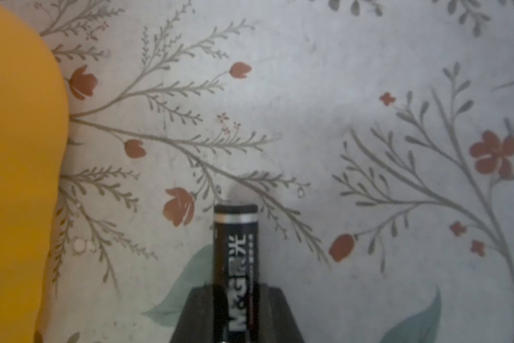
required fingertip move to reach the black battery @ x=234, y=217: left: 0.1 cm, up: 2.6 cm, forward: 0.7 cm
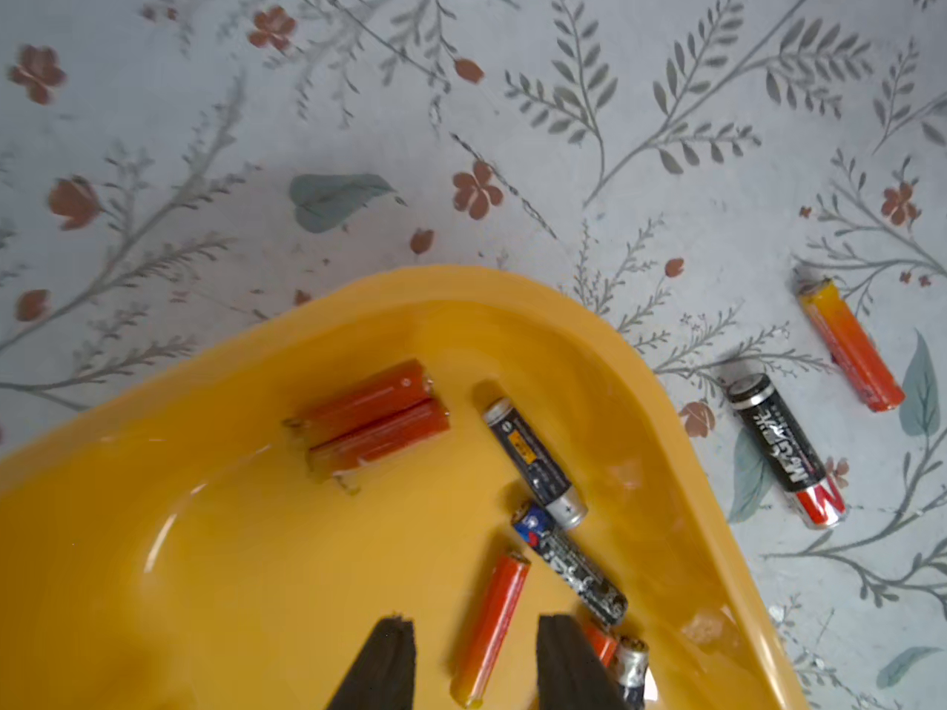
required fingertip move to reach the red-orange battery @ x=421, y=422: left: 2.0 cm, up: 0.7 cm, forward: 6.0 cm
